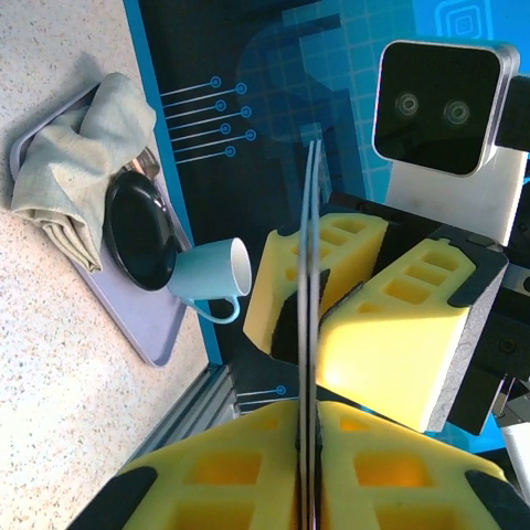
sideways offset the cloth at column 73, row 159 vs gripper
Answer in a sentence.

The left-right offset of the cloth at column 73, row 159 with respect to the end effector is 22.2 cm to the left.

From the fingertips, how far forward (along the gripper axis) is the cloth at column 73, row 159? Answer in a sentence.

Looking down the gripper's axis, the fingertips are behind the cloth at column 73, row 159 by 32.6 cm.

